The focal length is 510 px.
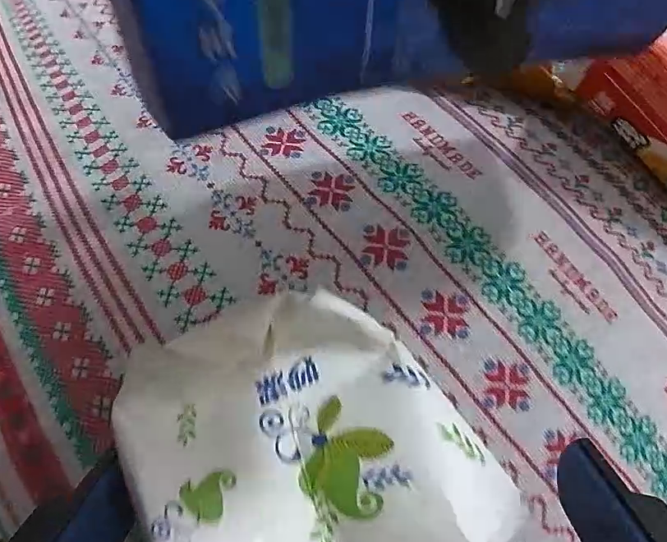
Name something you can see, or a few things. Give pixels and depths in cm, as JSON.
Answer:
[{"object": "white tissue pack", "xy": [305, 484], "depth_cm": 10.6}]

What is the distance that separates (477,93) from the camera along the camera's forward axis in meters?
0.206

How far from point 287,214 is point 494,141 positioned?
89 mm

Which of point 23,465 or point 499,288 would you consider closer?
point 23,465

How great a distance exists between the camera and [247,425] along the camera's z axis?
0.109 metres

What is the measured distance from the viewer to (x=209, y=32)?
0.082 metres

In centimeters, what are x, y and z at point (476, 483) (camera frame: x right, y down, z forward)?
(3.1, 4.7, 10.2)

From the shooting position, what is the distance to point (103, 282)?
0.495 feet

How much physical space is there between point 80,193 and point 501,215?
15.2 centimetres

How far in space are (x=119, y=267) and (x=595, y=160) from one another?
19.1cm

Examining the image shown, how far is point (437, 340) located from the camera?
15.0 cm

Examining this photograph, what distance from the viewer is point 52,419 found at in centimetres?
12.8

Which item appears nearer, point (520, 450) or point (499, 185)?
point (520, 450)

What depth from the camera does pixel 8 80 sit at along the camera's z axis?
19.9 centimetres

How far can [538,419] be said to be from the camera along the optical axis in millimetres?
139

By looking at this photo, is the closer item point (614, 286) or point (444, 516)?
point (444, 516)

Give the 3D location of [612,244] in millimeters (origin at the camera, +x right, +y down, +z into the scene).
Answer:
(106, -12, 173)

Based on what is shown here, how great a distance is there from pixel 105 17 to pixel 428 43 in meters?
0.204
